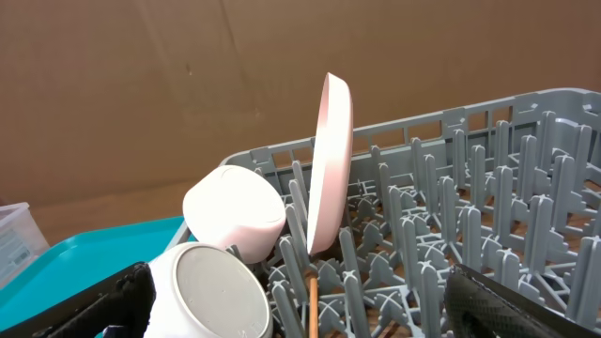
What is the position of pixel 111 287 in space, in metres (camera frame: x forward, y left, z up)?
(0.075, 0.047, -0.030)

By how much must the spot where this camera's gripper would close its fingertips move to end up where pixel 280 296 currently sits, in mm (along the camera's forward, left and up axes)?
(131, 13, -60)

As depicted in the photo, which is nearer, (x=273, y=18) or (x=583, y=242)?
(x=583, y=242)

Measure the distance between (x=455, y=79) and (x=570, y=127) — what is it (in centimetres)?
19.8

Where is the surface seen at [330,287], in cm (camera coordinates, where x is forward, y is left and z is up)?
(32.0, -3.4, -12.6)

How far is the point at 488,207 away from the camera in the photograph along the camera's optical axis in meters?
0.36

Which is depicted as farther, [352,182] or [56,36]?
[56,36]

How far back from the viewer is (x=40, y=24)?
56.9 cm

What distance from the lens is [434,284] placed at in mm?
209

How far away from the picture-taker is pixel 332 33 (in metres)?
0.53

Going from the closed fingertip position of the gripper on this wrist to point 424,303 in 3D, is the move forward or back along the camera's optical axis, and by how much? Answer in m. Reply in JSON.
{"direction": "forward", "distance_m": 0.124}

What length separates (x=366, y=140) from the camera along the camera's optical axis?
464 mm

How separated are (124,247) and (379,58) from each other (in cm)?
53.8

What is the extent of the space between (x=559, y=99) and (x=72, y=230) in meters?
0.85

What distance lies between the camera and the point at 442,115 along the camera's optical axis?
423 millimetres

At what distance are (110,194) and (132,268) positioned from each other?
2.508ft

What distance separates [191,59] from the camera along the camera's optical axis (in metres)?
0.57

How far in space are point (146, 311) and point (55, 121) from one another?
0.76 metres

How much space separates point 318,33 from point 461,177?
0.33 meters

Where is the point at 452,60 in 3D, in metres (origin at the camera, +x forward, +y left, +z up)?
(0.524, -0.267, 0.186)

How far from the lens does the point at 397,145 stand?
0.47m

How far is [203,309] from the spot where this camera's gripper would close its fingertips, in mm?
124

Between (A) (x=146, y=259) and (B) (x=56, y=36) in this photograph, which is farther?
(B) (x=56, y=36)

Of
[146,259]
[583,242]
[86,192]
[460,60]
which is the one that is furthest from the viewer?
[86,192]

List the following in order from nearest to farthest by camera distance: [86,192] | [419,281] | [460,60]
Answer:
[419,281] < [460,60] < [86,192]

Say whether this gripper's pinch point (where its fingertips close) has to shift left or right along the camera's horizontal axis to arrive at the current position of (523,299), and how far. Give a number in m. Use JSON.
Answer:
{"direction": "right", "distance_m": 0.052}

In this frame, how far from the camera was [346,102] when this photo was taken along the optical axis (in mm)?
248
